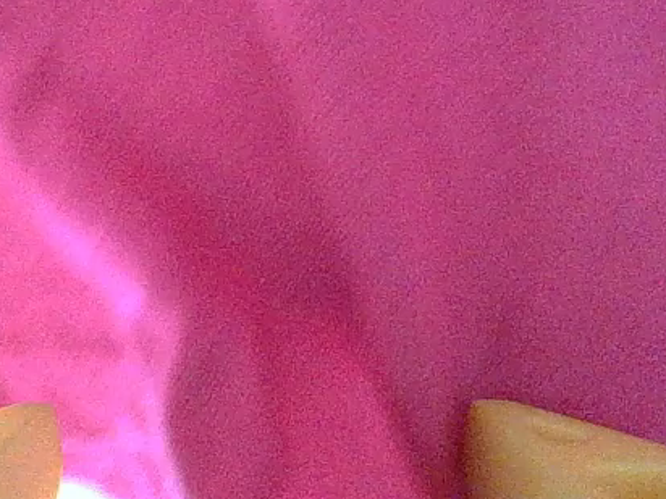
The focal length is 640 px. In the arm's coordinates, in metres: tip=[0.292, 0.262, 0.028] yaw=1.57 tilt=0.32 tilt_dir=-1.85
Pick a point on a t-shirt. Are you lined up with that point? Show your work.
T-shirt: at (277, 136)
Spot straight below the gripper: (279, 390)
Gap right in the picture ≈ -0.001 m
Gap up in the picture ≈ 0.042 m
Picture right, in the arm's axes = (cos(yaw), sin(yaw)) = (cos(1.57), sin(1.57)) = (0.001, 1.000)
Picture up, in the arm's axes = (-sin(yaw), cos(yaw)) = (-1.000, 0.001)
Move = gap right * picture right + gap up * picture up = -0.001 * (0.001, 1.000) + 0.042 * (-1.000, 0.001) = (-0.042, -0.001) m
Target = tip + move = (0.292, 0.262) + (-0.042, -0.001) = (0.250, 0.261) m
Length of the move = sqrt((-0.042)^2 + (-0.001)^2) = 0.042 m
Lined up (within 0.02 m)? 0.042 >= 0.02, so no
